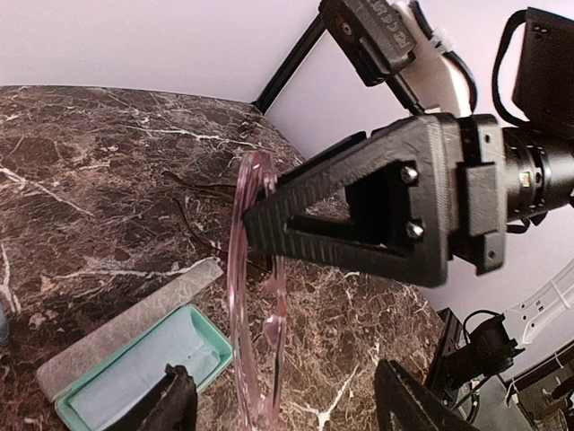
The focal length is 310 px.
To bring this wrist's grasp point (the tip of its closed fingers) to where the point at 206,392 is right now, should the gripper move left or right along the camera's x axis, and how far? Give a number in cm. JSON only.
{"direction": "left", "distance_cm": 6.7}

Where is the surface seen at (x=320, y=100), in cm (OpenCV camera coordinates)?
(10.7, -30.1, 75.5)

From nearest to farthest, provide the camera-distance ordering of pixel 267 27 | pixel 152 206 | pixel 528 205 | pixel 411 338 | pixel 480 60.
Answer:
pixel 528 205
pixel 152 206
pixel 411 338
pixel 480 60
pixel 267 27

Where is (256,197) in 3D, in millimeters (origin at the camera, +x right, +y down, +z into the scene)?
(-9, -8, 123)

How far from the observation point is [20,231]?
22.1cm

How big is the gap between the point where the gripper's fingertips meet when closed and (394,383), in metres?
0.04

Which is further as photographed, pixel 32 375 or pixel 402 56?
pixel 32 375

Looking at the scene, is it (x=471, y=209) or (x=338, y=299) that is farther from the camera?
(x=338, y=299)

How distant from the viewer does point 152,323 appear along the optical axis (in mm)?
173

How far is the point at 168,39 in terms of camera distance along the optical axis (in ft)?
1.60

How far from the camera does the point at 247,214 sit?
4.51 inches

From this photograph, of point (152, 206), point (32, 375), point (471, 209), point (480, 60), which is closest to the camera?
point (471, 209)

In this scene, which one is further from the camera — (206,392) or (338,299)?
(338,299)

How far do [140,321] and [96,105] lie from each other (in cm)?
39.4

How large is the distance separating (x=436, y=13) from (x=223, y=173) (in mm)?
602

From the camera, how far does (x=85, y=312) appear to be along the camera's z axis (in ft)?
0.72

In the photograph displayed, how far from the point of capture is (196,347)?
25.9 centimetres

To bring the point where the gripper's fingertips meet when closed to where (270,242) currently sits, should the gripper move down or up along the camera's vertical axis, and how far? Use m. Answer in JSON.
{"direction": "up", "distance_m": 0.044}

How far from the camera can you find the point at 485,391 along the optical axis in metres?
0.48

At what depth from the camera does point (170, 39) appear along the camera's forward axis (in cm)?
49.0

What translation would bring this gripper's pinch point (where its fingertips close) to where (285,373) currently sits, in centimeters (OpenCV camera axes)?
(0.4, 11.1, 20.4)

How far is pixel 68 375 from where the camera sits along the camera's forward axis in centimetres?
12.0

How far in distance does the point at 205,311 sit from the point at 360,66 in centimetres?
26.0

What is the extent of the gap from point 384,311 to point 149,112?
52.0 centimetres

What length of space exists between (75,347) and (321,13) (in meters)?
0.22

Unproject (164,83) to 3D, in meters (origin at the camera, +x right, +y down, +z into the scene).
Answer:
(-0.237, -0.275, 0.564)

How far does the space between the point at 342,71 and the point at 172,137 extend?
47.2cm
